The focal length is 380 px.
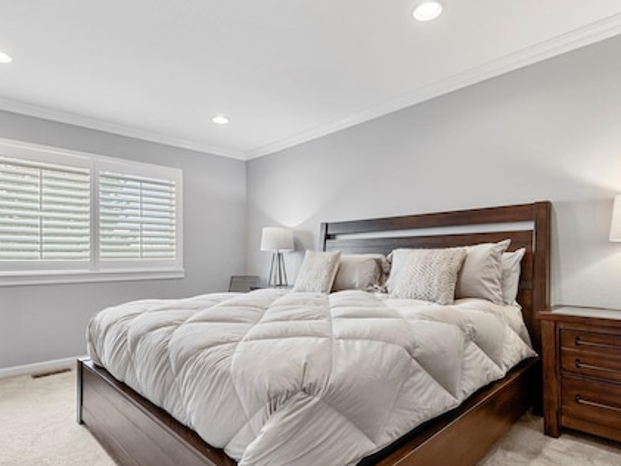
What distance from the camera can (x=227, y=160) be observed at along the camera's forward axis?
5.01m

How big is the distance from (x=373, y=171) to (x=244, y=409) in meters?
2.92

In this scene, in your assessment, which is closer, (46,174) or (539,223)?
(539,223)

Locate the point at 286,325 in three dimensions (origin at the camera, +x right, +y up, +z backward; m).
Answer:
(-0.09, -0.37, -1.49)

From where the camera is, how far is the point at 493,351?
190cm

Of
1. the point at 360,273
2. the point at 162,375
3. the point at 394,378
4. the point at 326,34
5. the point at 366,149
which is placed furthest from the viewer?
the point at 366,149

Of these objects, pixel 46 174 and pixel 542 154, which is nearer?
pixel 542 154

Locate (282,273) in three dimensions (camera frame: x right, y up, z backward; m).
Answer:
(-0.33, -0.50, -4.56)

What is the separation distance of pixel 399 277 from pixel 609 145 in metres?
1.51

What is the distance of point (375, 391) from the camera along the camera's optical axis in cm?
116

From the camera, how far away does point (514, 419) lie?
6.87ft

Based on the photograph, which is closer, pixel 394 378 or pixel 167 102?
pixel 394 378

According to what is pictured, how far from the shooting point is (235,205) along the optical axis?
504 centimetres

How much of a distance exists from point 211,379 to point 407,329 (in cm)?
74

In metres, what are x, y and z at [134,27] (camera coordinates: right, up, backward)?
(-1.06, 1.23, -2.43)

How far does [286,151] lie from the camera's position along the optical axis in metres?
4.61

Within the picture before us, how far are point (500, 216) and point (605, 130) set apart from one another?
77cm

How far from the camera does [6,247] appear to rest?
3353mm

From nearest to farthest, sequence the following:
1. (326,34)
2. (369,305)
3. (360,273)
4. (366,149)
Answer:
(369,305)
(326,34)
(360,273)
(366,149)

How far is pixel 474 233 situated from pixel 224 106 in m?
2.44

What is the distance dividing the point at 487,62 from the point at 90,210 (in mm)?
3722

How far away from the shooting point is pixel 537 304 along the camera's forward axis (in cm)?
248

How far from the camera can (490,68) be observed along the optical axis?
9.42ft
